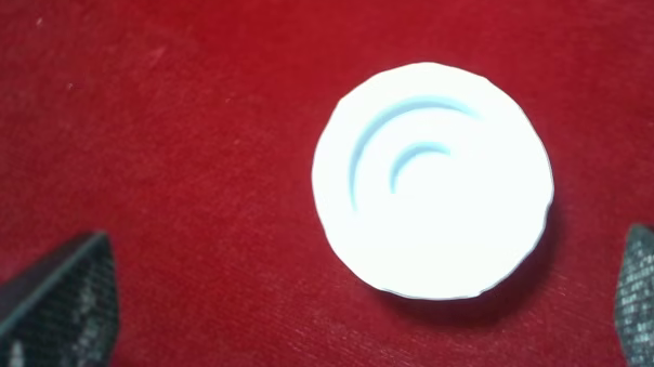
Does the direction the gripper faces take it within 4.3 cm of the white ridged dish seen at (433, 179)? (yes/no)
no

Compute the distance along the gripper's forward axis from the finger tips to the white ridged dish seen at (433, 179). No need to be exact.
7 in

